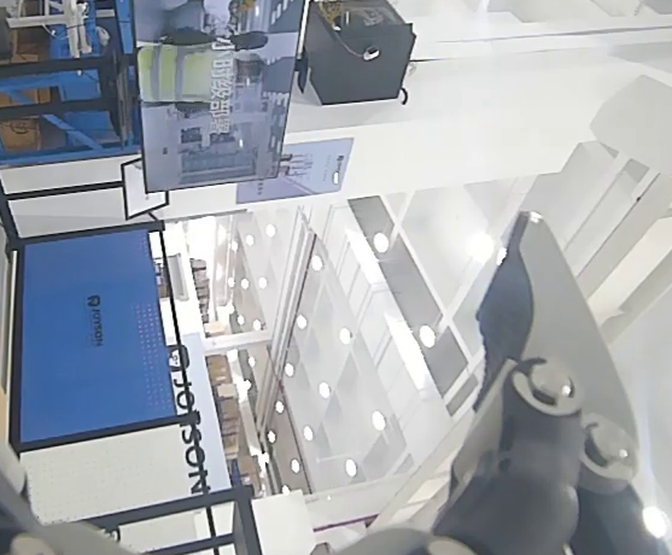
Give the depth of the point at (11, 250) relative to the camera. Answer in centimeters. 372.1 cm, roughly.
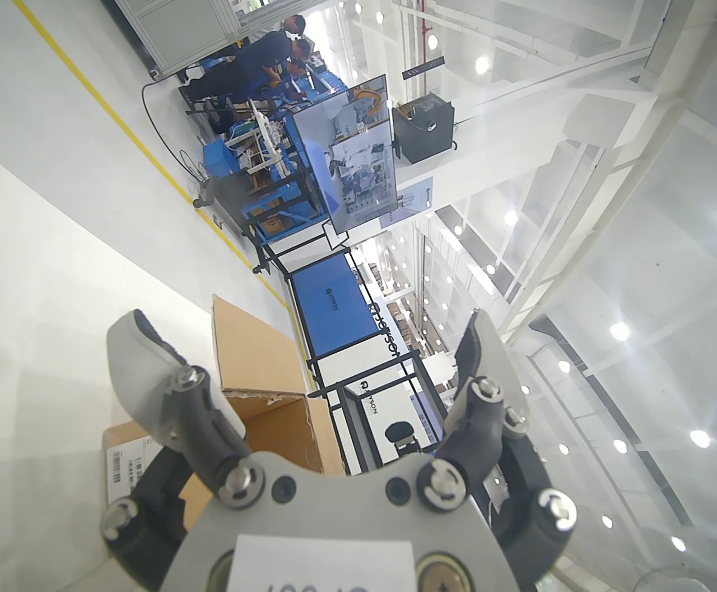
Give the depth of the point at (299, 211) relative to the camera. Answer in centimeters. 333.3 cm, roughly.
